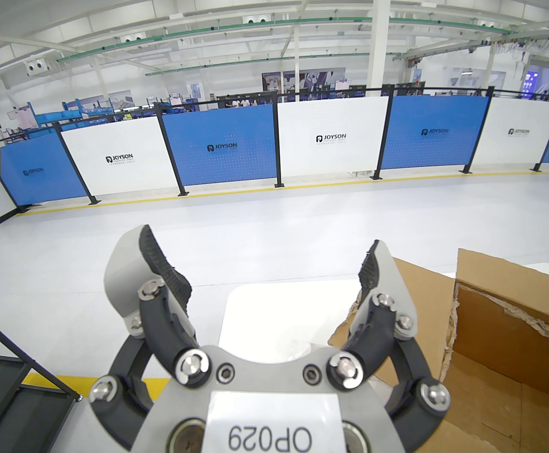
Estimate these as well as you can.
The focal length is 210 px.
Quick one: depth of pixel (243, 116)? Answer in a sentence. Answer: Relative to the camera, pixel (243, 116) sits at a depth of 2.47m.
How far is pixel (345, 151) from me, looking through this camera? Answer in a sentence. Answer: Relative to the camera, pixel (345, 151) sits at a depth of 2.72m.
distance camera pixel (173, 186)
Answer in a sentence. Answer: The camera is separated from pixel (173, 186) by 2.87m.
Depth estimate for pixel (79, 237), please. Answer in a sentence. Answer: The camera is separated from pixel (79, 237) by 2.09m.
